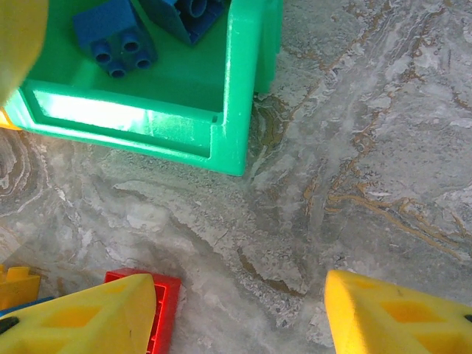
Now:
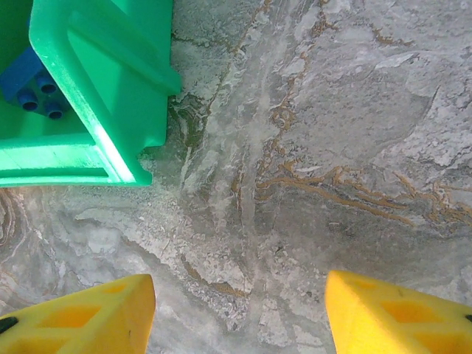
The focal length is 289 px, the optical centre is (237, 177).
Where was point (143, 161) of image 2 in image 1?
hidden
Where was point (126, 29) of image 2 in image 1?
[275, 24]
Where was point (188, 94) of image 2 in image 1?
[272, 95]
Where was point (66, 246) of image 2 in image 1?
[97, 214]
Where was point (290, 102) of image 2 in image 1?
[372, 131]
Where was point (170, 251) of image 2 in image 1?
[226, 241]
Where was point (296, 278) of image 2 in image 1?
hidden
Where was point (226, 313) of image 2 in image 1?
[277, 310]
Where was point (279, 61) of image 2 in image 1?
[368, 93]
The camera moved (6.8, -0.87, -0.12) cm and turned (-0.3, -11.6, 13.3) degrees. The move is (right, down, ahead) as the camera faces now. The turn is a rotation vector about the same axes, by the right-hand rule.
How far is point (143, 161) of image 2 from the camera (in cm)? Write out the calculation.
Same point in image 1: hidden, so can't triangulate
Estimated depth ≈ 16.5 cm
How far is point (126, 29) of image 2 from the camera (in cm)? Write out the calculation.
Same point in image 1: (275, 24)
Lens distortion: small
Corrected for the turn = (275, 24) rotated by (0.3, 11.6, -13.3) degrees = (298, 5)
Parallax in x = 298 − 126 = 172 px
Pixels from centre = 298 − 237 = 61 px
Depth = (focal length × move right − pixels from centre × move ahead) ÷ parallax = (289 × 6.8 − 61 × (-0.12)) ÷ 172 = (1965.2 − (-7.32)) ÷ 172 = 1972.52 ÷ 172 = 11.5 cm
